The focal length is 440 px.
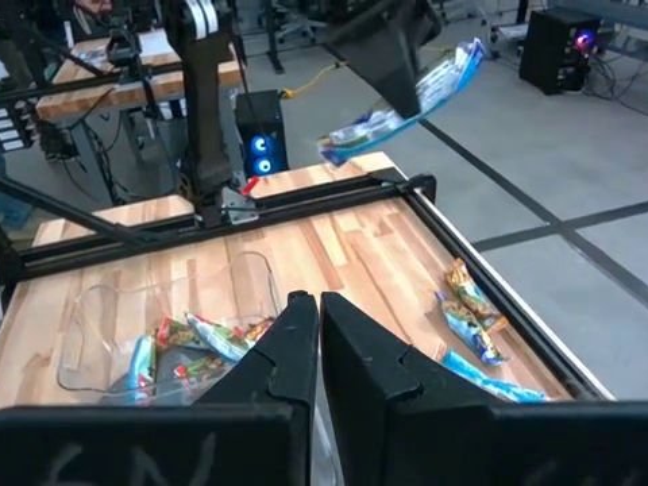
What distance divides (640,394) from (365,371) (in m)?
1.75

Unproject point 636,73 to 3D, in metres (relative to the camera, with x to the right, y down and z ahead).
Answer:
(2.148, -1.172, 3.220)

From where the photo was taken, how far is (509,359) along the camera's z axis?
1.857ft

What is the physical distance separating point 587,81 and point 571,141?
3.075 ft

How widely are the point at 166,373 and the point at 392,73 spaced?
0.46 meters

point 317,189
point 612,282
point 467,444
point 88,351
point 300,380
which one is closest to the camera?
point 467,444

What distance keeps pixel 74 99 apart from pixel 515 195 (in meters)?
2.09

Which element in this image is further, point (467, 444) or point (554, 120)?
point (554, 120)

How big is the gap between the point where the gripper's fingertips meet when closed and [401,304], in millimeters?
557

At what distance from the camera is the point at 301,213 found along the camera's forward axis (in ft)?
2.73

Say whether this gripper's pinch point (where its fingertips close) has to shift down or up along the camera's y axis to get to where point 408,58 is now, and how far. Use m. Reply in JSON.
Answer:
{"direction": "up", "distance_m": 0.145}

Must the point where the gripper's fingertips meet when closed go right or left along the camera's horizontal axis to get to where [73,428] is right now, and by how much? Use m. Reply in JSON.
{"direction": "left", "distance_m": 0.021}

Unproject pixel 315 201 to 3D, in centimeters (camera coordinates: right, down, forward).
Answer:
(-1.9, -7.9, 85.1)

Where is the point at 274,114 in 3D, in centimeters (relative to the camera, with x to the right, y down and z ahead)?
(-24.7, -63.5, 215.1)

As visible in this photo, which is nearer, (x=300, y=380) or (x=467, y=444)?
(x=467, y=444)

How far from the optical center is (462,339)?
59.0 centimetres

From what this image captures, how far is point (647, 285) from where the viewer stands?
182.3cm

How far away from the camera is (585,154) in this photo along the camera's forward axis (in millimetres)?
2676

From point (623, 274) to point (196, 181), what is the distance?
1.83m

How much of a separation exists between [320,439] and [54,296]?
1.673 ft

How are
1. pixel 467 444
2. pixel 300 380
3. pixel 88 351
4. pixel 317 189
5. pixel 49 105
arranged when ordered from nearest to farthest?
pixel 467 444 < pixel 300 380 < pixel 88 351 < pixel 317 189 < pixel 49 105

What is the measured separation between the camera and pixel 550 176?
2508mm

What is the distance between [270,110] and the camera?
2199 mm

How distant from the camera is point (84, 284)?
717 mm

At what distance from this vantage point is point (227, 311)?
0.65 m

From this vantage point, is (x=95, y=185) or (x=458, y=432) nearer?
(x=458, y=432)

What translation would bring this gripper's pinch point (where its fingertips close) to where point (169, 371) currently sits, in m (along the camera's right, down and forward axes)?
(-0.203, 0.151, 0.450)
